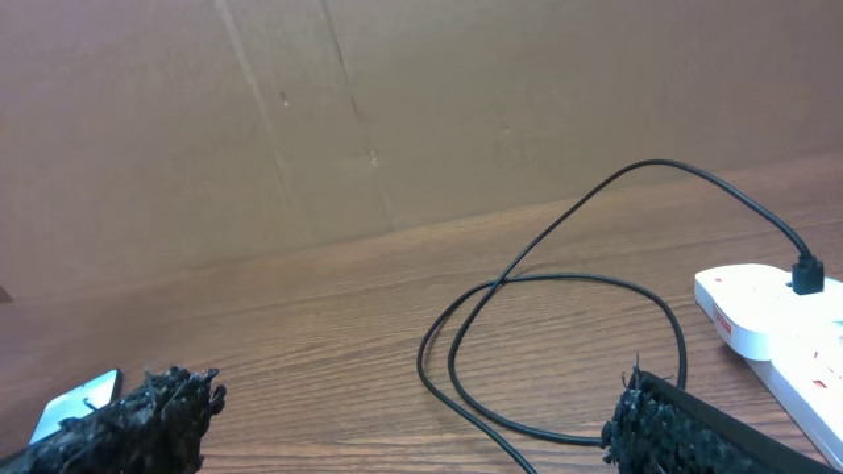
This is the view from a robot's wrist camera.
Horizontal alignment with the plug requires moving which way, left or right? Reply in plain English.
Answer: Relative to my fingers, the plug is on my right.
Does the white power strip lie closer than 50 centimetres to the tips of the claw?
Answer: yes
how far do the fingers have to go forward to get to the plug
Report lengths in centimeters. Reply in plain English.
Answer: Measured along the approach axis, the fingertips are short of the plug by 15.3 centimetres.
